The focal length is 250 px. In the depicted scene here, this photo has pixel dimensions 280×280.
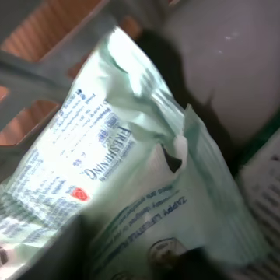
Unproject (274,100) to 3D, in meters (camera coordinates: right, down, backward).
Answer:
(0.046, -0.014, -0.091)

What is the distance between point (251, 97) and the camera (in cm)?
9.2

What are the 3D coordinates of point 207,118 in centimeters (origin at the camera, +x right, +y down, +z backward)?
(2.5, -0.8, -9.6)

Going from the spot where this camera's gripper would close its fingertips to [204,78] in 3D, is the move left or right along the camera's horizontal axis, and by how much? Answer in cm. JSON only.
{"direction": "right", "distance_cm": 3.3}

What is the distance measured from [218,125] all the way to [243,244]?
41 millimetres

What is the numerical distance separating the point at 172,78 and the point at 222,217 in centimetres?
5.3

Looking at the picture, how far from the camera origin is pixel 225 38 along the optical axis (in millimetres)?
95

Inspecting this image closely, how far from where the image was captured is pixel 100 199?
0.087 m

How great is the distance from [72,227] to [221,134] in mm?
61

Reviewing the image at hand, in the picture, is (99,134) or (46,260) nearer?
(46,260)

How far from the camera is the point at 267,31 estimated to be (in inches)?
3.60

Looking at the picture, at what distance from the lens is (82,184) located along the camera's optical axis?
0.087m

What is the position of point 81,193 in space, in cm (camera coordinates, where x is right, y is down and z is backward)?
(-2.1, 1.9, -8.8)

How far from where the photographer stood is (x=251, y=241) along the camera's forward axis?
0.085 metres

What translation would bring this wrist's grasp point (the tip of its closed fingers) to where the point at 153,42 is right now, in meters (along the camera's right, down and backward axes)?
(0.014, -0.072, -0.005)

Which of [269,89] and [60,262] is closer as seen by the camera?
[60,262]

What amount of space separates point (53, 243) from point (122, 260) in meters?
0.022

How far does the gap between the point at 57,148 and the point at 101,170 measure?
0.71 inches

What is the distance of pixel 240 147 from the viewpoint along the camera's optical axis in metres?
0.094

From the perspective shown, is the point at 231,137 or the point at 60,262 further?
the point at 231,137

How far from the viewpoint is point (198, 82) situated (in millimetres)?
97

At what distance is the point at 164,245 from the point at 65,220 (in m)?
0.037

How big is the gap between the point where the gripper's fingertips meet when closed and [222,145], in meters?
0.050

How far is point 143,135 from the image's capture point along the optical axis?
0.283ft
